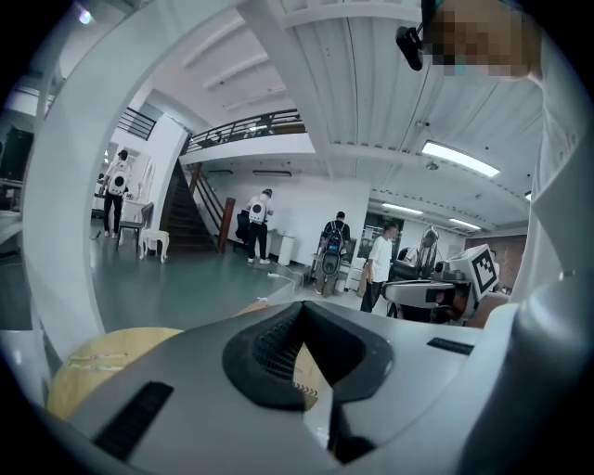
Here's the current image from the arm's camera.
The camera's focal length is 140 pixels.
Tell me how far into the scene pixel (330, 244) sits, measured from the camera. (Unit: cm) 267.9 cm.
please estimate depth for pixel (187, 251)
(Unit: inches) 91.9 in.
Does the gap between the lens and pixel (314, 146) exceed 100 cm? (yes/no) Yes.
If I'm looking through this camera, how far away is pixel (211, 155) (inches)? 133.6 in.
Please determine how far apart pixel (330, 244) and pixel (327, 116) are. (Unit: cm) 221.5 cm.
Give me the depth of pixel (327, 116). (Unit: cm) 171.6 cm.
